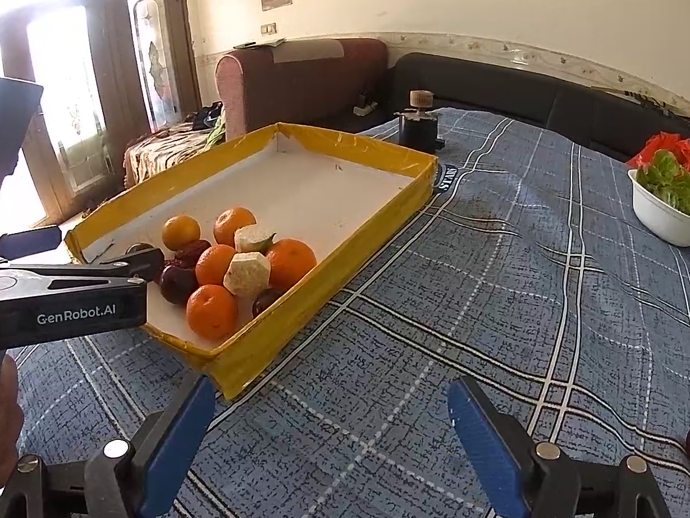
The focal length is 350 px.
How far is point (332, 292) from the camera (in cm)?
24.0
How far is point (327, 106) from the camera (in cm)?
149.1
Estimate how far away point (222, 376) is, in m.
0.166
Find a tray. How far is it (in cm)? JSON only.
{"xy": [337, 192], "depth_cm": 36.2}
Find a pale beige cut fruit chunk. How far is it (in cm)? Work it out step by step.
Location: (246, 276)
Opposite edges: (244, 296), (250, 252)
Size in the image = √((250 − 244)² + (296 − 252)²) = 44 px
Physical size ≈ 2.9 cm
Distance from the camera = focal length × physical size ÷ size in the image = 350 × 2.9 ÷ 44 = 23.1 cm
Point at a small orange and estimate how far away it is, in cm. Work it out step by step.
Location: (290, 258)
Opposite edges: (270, 277), (305, 244)
Size in the image = √((305 − 270)² + (277 − 244)²) = 48 px
Physical size ≈ 3.4 cm
Distance from the camera = focal length × physical size ÷ size in the image = 350 × 3.4 ÷ 48 = 24.8 cm
